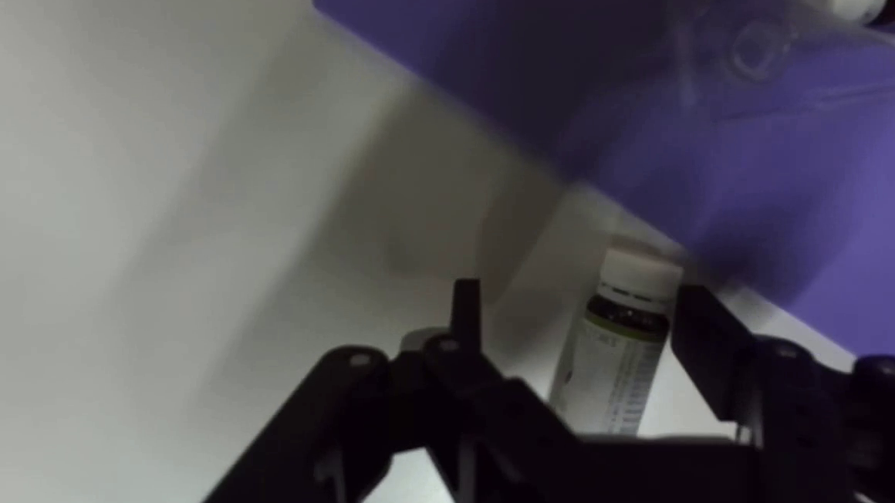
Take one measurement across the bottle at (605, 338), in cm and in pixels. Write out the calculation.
Real size ≈ 2.7 cm
Opposite edges: (572, 328), (660, 356)
Size in the image = √((660 - 572)² + (356 - 328)²) = 92 px
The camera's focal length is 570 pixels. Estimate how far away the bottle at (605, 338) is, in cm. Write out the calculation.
Distance = focal length × real size / size in the image = 570 × 2.7 / 92 = 16.7 cm
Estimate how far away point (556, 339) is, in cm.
17.8
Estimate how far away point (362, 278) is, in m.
0.17
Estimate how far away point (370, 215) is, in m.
0.17
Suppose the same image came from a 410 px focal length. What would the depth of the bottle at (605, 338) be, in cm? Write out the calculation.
Distance = focal length × real size / size in the image = 410 × 2.7 / 92 = 12.0 cm
